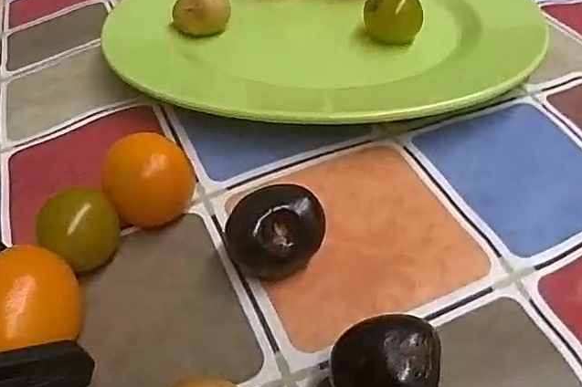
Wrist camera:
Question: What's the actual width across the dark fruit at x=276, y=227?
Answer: About 2.8 cm across.

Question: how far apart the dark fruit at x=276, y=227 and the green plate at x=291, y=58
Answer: Approximately 12.3 cm.

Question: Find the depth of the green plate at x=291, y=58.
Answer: Close to 24.2 cm.

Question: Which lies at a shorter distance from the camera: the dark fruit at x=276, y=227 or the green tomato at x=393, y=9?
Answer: Should be the dark fruit.

